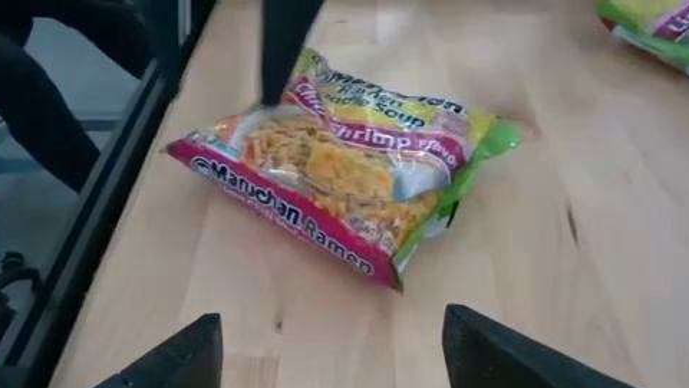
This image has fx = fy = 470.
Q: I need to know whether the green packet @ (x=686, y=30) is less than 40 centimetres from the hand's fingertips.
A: Yep
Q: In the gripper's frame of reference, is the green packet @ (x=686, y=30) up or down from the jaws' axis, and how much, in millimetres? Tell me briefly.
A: You'd move 86 millimetres up.
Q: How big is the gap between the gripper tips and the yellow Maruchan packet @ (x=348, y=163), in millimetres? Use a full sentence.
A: The yellow Maruchan packet @ (x=348, y=163) is located 119 millimetres from the end effector's fingertips.
